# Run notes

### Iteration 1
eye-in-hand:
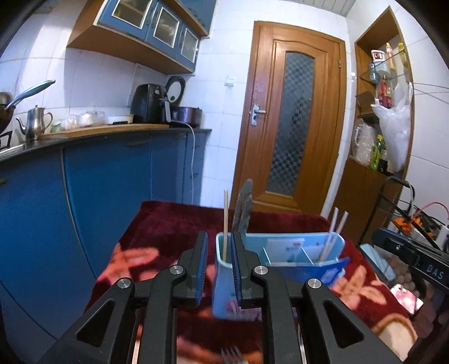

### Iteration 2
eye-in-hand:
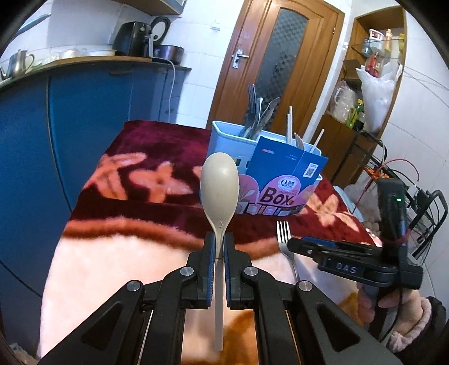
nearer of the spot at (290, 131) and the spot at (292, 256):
spot at (292, 256)
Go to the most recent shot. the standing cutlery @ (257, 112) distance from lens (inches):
8.3
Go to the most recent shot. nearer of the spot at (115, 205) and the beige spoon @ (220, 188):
beige spoon @ (220, 188)
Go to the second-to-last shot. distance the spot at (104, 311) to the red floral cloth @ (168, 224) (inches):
13.7
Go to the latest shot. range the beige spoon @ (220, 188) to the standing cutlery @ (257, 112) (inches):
5.8
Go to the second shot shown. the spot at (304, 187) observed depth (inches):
9.4
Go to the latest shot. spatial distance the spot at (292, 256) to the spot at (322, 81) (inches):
61.0
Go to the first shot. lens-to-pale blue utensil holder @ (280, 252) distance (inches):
8.7
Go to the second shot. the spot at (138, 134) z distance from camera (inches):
14.1
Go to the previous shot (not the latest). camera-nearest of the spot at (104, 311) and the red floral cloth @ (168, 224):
spot at (104, 311)
